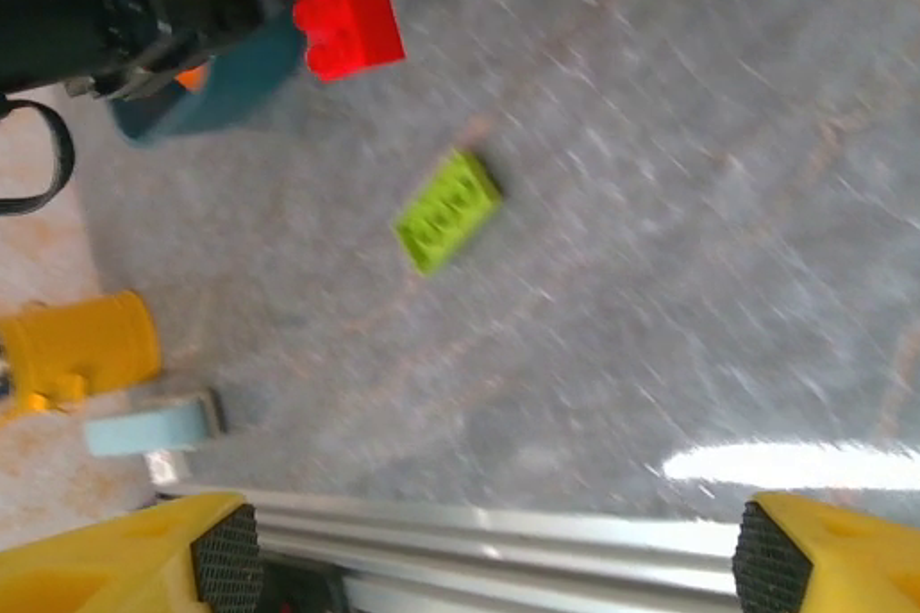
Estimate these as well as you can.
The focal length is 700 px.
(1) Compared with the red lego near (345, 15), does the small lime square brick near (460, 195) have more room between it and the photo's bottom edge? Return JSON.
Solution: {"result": "no"}
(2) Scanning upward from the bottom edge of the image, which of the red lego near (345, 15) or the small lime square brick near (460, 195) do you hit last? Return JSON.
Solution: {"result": "the red lego"}
